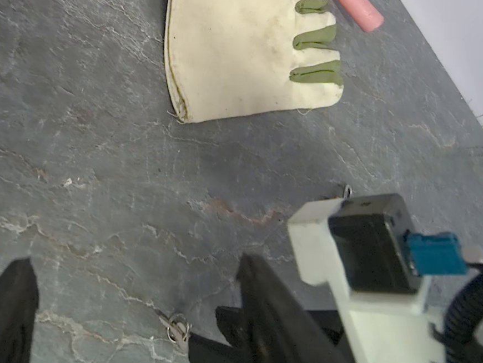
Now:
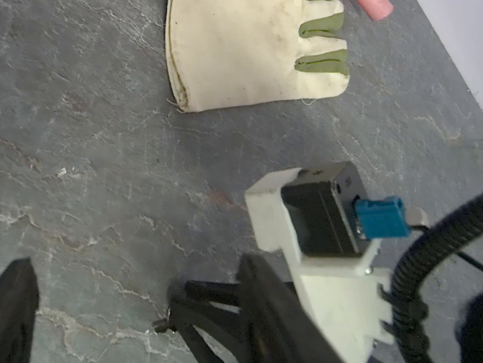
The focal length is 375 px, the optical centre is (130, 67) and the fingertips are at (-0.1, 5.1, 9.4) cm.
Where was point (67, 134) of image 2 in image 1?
[72, 145]
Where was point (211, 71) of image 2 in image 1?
[209, 84]
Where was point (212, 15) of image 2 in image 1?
[209, 30]
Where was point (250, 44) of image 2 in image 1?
[246, 57]
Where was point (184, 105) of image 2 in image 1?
[184, 117]
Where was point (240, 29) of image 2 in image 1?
[236, 42]
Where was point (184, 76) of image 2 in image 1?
[183, 89]
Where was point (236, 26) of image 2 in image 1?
[232, 40]
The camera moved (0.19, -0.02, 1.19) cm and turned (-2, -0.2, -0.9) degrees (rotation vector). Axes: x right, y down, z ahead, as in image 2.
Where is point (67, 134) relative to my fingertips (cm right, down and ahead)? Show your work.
Same point in image 1: (72, 145)
Lens distortion: small
Without the rotation = (72, 145) rotated by (2, 0.2, 0.9) degrees = (73, 130)
Shift in x = 73 - 67 = 6 px, too small to triangulate
Estimated depth ≈ 23.0 cm
Right of the camera ≈ -3.9 cm
Down from the camera ≈ 3.8 cm
Offset = (right, down, depth) - fingertips = (-3.9, 3.8, 23.0) - (-0.1, 5.1, 9.4) = (-3.8, -1.3, 13.6) cm
Would closing now pinch that exact spot? no
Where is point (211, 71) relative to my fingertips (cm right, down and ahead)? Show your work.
Same point in image 1: (209, 84)
Lens distortion: small
Without the rotation = (209, 84) rotated by (2, 0.2, 0.9) degrees = (210, 72)
Shift in x = 210 - 211 = -1 px, too small to triangulate
Estimated depth ≈ 29.9 cm
Right of the camera = (x - centre x) × depth / focal length = (211 - 130) × 29.9 / 375 = 6.5 cm
Down from the camera = (y - centre y) × depth / focal length = (71 - 67) × 29.9 / 375 = 0.3 cm
Offset = (right, down, depth) - fingertips = (6.5, 0.3, 29.9) - (-0.1, 5.1, 9.4) = (6.6, -4.8, 20.5) cm
Would closing now pinch that exact spot? no
